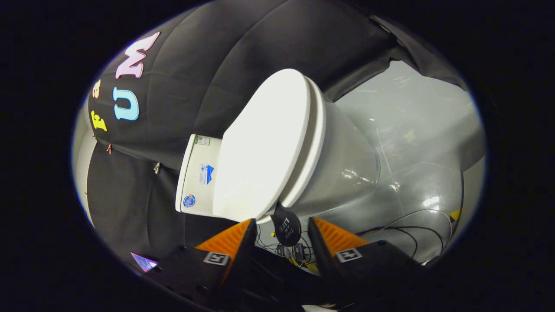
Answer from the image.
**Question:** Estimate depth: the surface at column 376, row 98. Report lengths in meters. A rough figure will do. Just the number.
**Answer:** 0.37

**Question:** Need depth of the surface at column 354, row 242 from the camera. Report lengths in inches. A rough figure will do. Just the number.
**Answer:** 3

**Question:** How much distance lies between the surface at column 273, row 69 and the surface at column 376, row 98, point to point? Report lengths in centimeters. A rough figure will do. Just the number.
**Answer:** 41

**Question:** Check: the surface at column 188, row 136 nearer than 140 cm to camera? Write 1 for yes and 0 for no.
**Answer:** 1

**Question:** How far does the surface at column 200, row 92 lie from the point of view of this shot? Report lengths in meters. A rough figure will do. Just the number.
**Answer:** 0.52

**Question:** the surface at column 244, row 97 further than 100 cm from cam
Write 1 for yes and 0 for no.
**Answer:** 0

